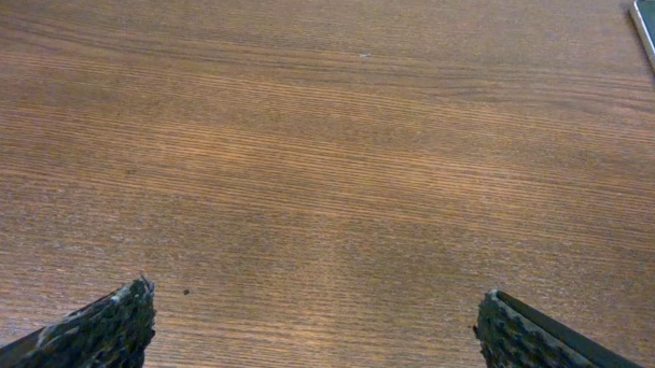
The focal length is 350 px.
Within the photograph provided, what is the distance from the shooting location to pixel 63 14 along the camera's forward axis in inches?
10.63

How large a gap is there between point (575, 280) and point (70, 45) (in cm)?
37.2

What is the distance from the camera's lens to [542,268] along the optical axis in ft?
0.654

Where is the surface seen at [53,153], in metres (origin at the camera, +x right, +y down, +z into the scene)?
(-0.172, -0.019, 0.215)

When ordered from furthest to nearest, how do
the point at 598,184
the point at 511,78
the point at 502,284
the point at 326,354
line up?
the point at 511,78, the point at 598,184, the point at 502,284, the point at 326,354

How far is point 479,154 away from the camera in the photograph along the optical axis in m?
0.232

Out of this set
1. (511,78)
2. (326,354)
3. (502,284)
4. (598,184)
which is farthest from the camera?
(511,78)

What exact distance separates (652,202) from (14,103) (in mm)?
422

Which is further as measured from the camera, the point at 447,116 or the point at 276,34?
the point at 276,34

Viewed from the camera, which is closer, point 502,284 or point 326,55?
point 502,284

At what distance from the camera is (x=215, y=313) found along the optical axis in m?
0.179

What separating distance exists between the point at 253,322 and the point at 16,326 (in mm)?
117

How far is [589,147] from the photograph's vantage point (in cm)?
23.9

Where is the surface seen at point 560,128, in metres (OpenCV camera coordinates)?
(0.164, -0.039, 0.245)

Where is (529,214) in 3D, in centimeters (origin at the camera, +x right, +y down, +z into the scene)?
(12.3, 1.9, 21.4)

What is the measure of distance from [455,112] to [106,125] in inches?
9.31

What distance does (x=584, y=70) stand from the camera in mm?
273

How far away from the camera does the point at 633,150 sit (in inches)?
9.46

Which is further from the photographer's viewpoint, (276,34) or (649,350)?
(276,34)

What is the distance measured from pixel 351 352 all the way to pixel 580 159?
196mm

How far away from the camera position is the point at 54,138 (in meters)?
0.220

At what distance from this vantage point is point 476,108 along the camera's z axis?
24.9cm

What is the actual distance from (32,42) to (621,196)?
0.424 metres
